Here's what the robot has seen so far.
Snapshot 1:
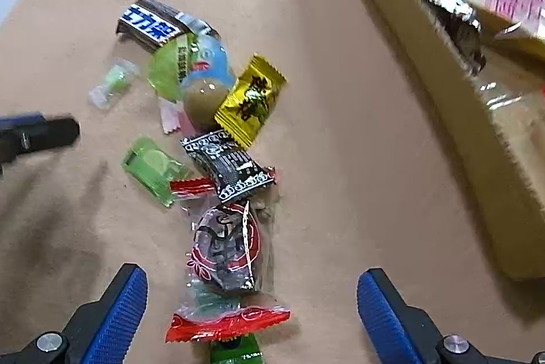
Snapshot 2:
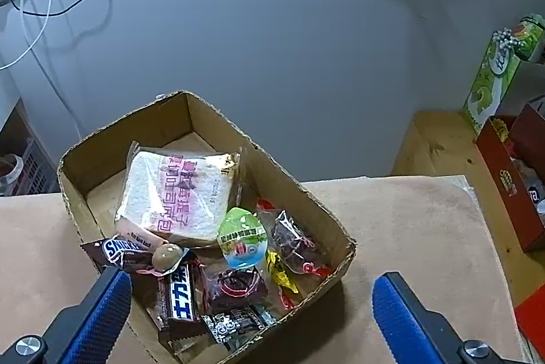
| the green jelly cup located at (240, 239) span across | 3.9 cm. |
